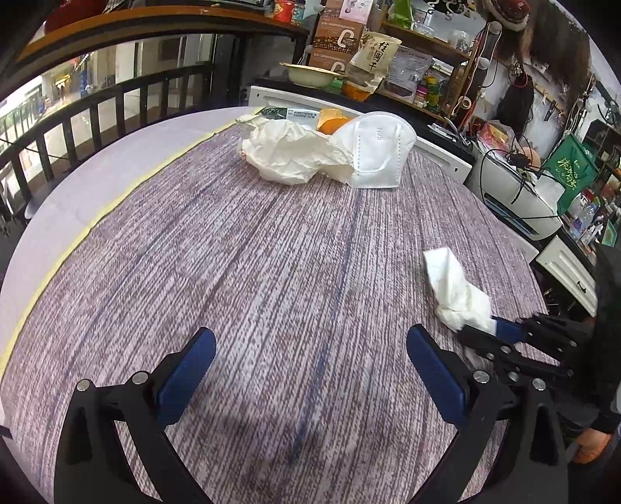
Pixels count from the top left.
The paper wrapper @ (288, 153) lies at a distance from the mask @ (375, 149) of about 115 mm.
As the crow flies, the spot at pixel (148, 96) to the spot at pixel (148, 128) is 901 mm.
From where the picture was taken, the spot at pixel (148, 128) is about 325 mm away.
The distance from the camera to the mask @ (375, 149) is 266 mm.
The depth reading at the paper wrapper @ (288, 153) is 224 mm.
